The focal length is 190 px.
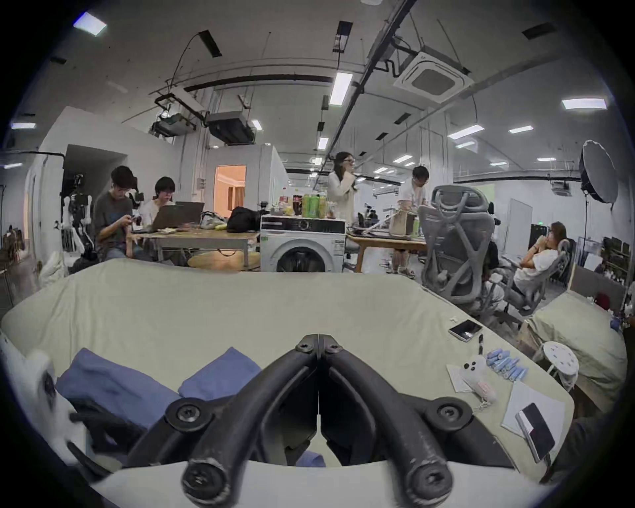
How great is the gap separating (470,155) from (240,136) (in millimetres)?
8465

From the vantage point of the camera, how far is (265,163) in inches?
219.27

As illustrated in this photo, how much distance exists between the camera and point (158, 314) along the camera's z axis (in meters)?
0.42

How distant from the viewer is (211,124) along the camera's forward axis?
3783mm

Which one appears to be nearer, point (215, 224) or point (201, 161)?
point (215, 224)

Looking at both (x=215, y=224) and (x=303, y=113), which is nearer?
(x=215, y=224)

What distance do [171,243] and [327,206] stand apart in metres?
1.21

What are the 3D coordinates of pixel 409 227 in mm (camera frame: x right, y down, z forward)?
(724, -214, 1357)

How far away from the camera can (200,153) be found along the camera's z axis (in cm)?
474.6

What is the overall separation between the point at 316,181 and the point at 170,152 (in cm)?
579.0

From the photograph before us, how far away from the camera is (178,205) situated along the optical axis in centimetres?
111.9

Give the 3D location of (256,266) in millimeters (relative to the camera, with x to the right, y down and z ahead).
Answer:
(-445, 86, 1329)

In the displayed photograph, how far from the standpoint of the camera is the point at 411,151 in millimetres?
6130

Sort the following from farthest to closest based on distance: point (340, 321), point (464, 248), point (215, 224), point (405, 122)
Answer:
point (405, 122)
point (215, 224)
point (464, 248)
point (340, 321)

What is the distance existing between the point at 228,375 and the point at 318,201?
112.8 cm

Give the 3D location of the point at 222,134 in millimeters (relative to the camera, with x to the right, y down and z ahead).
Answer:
(-2748, -3471, 4302)

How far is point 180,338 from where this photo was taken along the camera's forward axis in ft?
1.18

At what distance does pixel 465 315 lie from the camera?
0.55 m

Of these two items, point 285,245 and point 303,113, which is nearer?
point 285,245

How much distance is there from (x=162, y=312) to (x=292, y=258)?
0.94 m

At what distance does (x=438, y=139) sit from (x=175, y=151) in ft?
28.90

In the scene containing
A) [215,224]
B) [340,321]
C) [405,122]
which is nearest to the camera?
[340,321]

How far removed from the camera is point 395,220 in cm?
131.0
